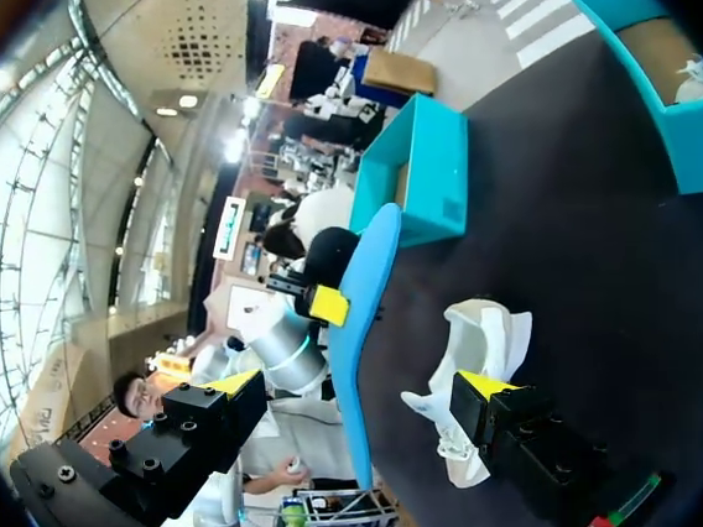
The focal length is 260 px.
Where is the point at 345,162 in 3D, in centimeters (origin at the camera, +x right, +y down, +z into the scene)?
(-10.7, -181.7, 445.1)

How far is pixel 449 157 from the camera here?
0.477m

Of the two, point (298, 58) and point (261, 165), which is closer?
point (298, 58)

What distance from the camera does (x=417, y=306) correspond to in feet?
1.955

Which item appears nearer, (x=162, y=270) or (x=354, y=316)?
(x=354, y=316)

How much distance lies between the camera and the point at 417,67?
2291mm

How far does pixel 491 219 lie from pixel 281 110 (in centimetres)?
636.5

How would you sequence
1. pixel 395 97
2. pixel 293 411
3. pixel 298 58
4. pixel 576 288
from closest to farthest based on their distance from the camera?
pixel 576 288 → pixel 293 411 → pixel 395 97 → pixel 298 58

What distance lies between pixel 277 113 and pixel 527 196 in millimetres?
6448

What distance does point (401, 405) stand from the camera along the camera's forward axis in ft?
1.809

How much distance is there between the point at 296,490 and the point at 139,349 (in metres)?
5.427

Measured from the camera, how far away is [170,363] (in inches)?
156.36

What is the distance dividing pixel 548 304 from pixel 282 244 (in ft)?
4.197

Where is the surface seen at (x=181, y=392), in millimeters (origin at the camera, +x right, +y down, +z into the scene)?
(-58, 42, 66)

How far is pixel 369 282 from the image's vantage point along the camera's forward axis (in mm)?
180

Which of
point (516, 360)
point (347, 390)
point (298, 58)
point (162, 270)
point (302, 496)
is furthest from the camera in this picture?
point (162, 270)

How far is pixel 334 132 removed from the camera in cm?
295.8

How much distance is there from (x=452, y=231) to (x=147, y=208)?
668.3cm

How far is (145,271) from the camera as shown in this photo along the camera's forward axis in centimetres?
493.2

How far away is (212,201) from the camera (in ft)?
19.596

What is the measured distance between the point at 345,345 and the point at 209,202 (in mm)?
7042

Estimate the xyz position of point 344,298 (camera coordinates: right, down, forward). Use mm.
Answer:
(-5, 27, 202)

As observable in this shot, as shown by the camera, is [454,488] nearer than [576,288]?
No
